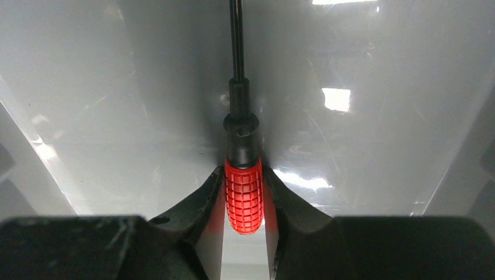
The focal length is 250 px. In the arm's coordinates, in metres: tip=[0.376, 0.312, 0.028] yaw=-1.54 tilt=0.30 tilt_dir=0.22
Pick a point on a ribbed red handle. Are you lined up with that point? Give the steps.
Ribbed red handle: at (244, 198)
Going straight down, the gripper lands at: (247, 170)
Error right in the image ≈ 0.000 m
Error up in the image ≈ -0.005 m
Image right, in the arm's axes = (cos(yaw), sin(yaw)) = (cos(-1.54), sin(-1.54)) = (0.031, -1.000)
Image up, in the arm's axes = (-sin(yaw), cos(yaw)) = (1.000, 0.031)
Move = error right × image right + error up × image up = 0.000 × (0.031, -1.000) + (-0.005) × (1.000, 0.031) = (-0.005, 0.000) m
Goal = tip + move = (0.376, 0.312) + (-0.005, 0.000) = (0.371, 0.312) m
Length of the move = √((-0.005)² + 0.000²) = 0.005 m
Lined up (within 0.02 m)? 0.005 < 0.02, so yes
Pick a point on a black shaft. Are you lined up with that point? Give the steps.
Black shaft: at (236, 40)
Going straight down, the gripper lands at: (247, 170)
Error right in the image ≈ -0.003 m
Error up in the image ≈ 0.075 m
Image right, in the arm's axes = (cos(yaw), sin(yaw)) = (cos(-1.54), sin(-1.54)) = (0.031, -1.000)
Image up, in the arm's axes = (-sin(yaw), cos(yaw)) = (1.000, 0.031)
Move = error right × image right + error up × image up = -0.003 × (0.031, -1.000) + 0.075 × (1.000, 0.031) = (0.075, 0.005) m
Goal = tip + move = (0.376, 0.312) + (0.075, 0.005) = (0.451, 0.317) m
Length of the move = √(0.075² + 0.005²) = 0.075 m
Lined up (within 0.02 m)? 0.075 ≥ 0.02, so no
